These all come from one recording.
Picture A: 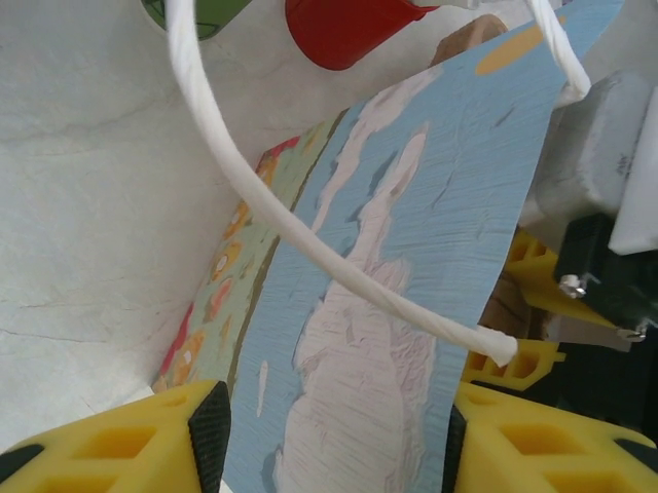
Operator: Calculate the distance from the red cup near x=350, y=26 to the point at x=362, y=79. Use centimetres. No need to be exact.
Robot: About 9 cm
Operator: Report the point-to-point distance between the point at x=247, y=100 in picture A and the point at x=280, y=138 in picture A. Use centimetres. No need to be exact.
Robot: About 4 cm
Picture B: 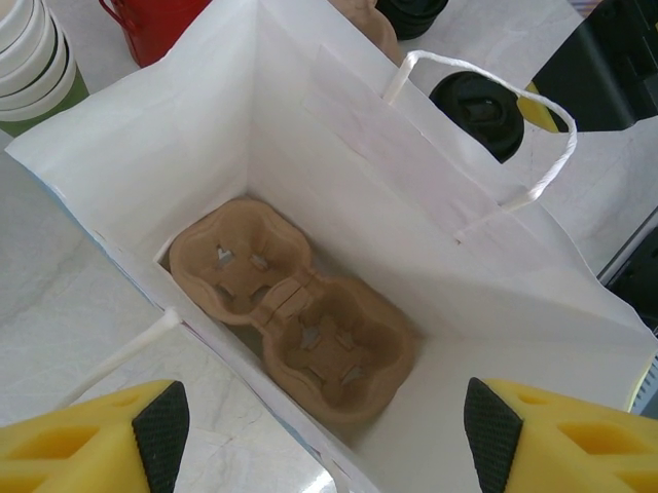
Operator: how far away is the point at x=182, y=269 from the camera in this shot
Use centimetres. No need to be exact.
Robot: About 33 cm
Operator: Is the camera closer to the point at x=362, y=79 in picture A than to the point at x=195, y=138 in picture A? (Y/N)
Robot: N
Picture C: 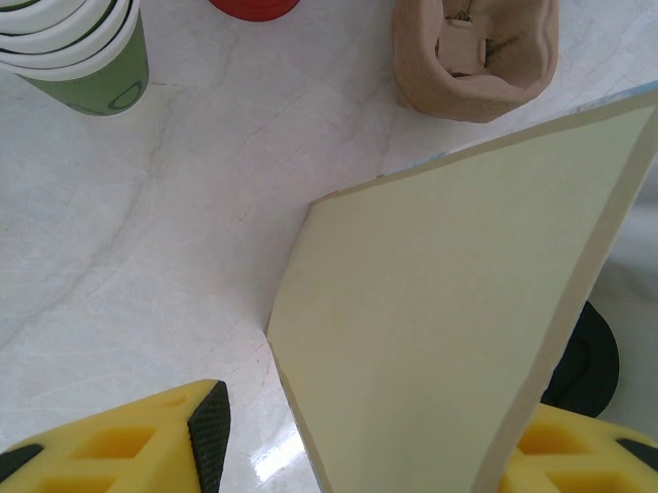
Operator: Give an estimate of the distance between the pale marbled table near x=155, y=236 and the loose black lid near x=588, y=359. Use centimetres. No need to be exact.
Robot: About 29 cm
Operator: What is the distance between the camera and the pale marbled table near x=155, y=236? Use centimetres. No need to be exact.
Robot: About 29 cm
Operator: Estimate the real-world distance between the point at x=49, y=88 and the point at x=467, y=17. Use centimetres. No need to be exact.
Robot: About 28 cm
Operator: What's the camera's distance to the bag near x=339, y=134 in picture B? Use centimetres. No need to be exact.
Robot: About 20 cm
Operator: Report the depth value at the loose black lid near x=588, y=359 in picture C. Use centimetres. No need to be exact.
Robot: About 24 cm
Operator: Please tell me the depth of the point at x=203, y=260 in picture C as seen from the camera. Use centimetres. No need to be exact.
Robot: About 30 cm
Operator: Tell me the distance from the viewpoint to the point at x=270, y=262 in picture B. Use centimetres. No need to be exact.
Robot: About 38 cm
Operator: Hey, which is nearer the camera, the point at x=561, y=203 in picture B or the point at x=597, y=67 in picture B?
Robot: The point at x=597, y=67 in picture B
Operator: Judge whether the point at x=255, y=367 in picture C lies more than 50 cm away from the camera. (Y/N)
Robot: N
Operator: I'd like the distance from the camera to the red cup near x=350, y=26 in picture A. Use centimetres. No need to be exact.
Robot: About 33 cm
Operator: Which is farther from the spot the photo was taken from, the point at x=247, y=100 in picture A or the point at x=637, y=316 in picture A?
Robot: The point at x=247, y=100 in picture A
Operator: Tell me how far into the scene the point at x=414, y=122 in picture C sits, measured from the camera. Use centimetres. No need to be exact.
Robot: About 35 cm
